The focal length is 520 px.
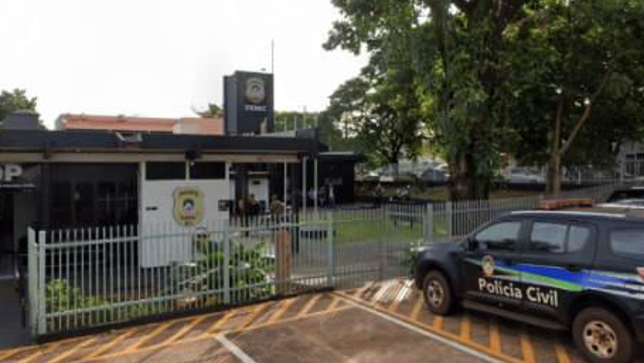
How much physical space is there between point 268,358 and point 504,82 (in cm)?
1056

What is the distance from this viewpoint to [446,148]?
1428cm

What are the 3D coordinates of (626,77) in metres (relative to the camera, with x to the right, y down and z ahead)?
(8.47, -2.89, 14.21)

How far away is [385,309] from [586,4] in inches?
448

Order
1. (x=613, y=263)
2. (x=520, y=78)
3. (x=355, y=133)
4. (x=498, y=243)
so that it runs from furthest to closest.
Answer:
1. (x=355, y=133)
2. (x=520, y=78)
3. (x=498, y=243)
4. (x=613, y=263)

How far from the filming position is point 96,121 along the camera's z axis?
40620mm

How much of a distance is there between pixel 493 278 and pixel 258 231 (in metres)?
4.33

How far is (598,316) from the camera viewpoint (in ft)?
20.2

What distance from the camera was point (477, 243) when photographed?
786 cm

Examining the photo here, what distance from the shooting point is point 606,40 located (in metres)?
15.3

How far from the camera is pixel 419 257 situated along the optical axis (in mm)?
8844

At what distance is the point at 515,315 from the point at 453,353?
41.9 inches

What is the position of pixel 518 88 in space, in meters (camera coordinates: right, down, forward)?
(5.61, -2.63, 14.67)

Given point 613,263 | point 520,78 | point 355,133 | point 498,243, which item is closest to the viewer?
point 613,263

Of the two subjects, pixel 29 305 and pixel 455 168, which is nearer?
pixel 29 305

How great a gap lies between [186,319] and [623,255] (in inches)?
261

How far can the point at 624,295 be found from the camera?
19.3 feet

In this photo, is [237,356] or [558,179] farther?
[558,179]

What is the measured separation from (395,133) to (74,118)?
78.8 ft

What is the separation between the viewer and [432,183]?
49.3 metres

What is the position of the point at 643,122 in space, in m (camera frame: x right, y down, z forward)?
(10.71, -1.95, 17.01)

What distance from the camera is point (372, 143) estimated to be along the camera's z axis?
131 feet
